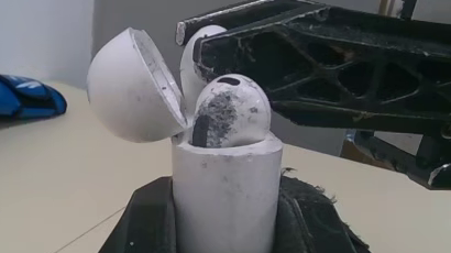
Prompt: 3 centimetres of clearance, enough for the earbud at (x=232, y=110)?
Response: yes

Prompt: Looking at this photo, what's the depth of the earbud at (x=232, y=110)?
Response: 7.3 centimetres

